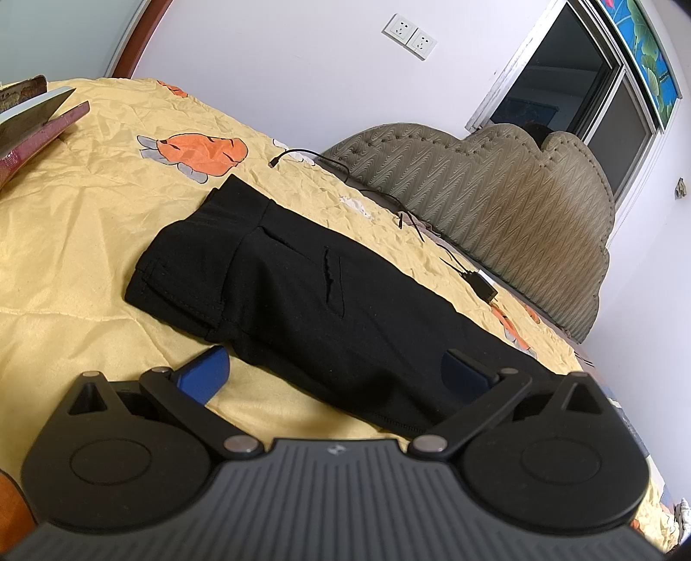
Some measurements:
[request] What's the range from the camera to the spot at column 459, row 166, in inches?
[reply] 42.1 in
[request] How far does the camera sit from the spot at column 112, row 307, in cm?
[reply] 12.2 cm
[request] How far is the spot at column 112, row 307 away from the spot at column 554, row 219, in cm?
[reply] 160.9 cm
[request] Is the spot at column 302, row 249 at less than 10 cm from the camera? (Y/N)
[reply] N
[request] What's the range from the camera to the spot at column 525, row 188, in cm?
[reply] 114.2 cm
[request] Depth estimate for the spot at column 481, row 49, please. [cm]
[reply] 88.8 cm
